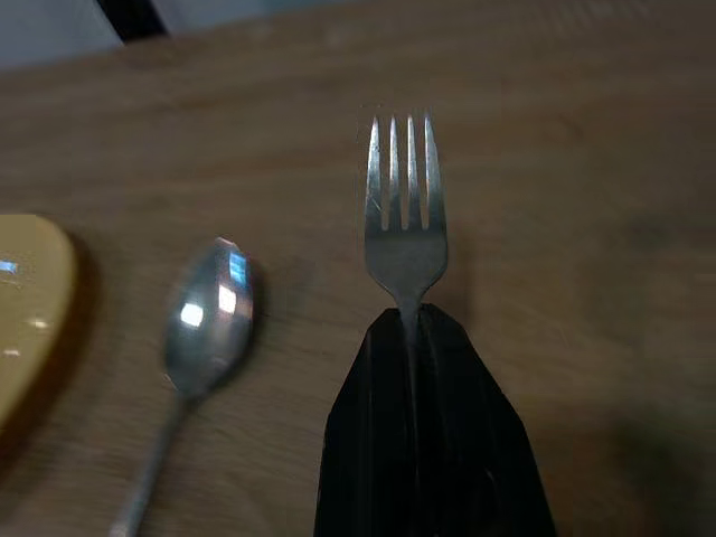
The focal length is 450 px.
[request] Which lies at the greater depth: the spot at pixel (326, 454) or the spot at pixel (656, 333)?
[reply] the spot at pixel (656, 333)
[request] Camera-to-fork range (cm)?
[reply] 11.6 centimeters
